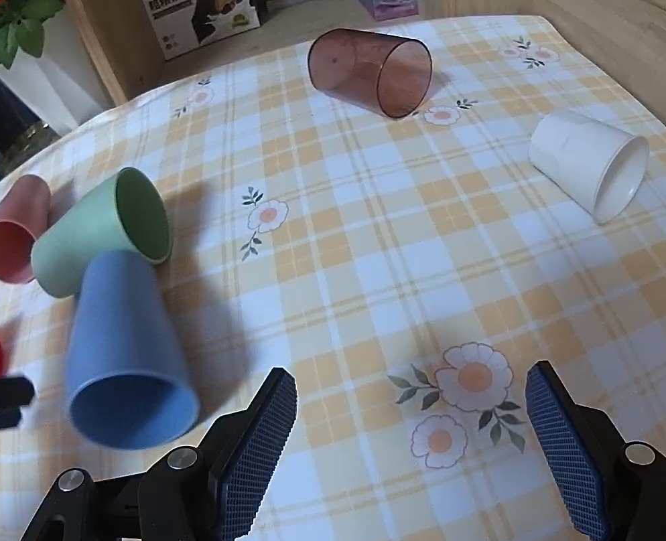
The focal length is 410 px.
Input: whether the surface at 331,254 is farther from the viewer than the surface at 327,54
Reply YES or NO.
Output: NO.
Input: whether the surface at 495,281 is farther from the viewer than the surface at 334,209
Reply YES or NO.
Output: NO.
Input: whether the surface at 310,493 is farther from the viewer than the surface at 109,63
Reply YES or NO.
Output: NO.
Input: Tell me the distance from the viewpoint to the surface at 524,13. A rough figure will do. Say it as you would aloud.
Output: Forty-two centimetres.
